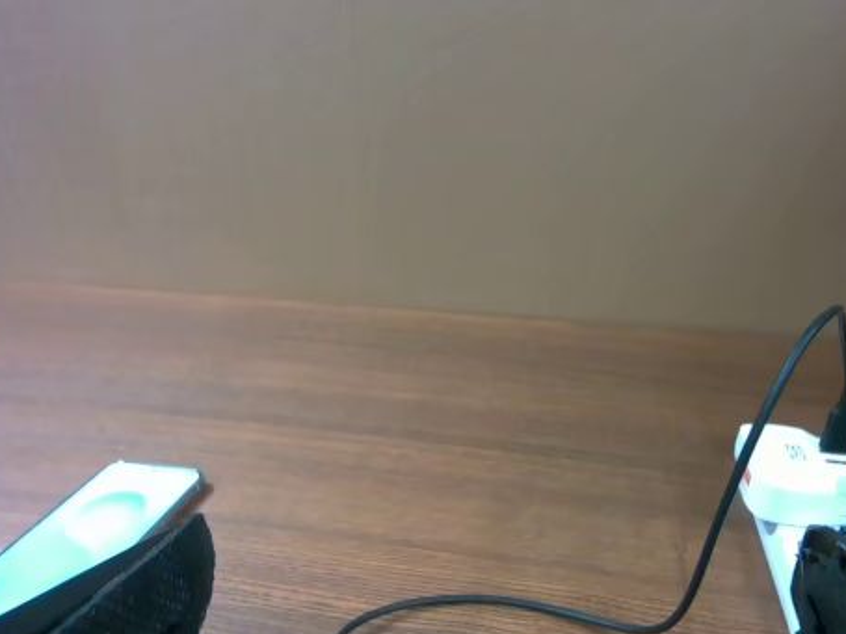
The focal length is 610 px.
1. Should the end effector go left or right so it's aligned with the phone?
left
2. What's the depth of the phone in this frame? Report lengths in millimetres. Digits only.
365
